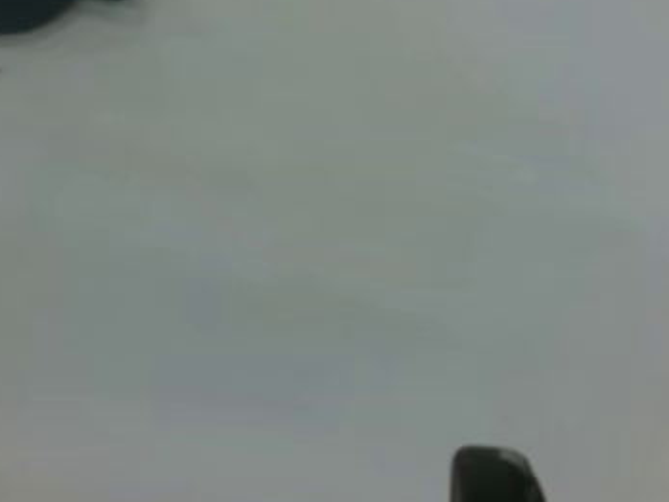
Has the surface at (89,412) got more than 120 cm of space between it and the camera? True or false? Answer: false
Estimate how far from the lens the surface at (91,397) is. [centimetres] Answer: 50 cm
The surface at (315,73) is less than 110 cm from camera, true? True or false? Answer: true
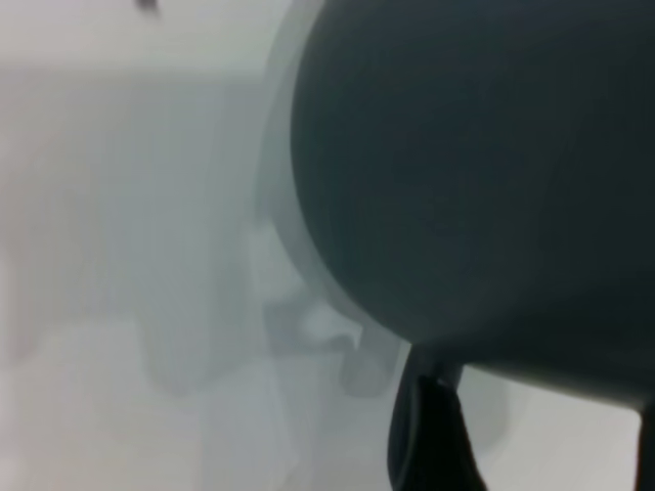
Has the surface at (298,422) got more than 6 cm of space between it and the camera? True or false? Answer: true
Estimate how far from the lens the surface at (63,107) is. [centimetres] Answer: 11 cm
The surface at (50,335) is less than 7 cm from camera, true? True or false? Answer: false
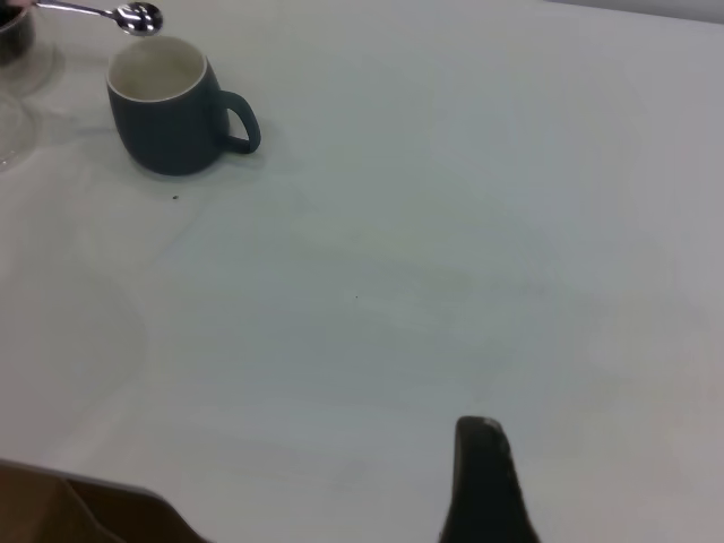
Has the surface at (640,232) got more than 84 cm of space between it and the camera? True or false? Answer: false
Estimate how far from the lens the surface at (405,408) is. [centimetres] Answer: 49 cm
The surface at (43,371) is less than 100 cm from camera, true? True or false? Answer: true
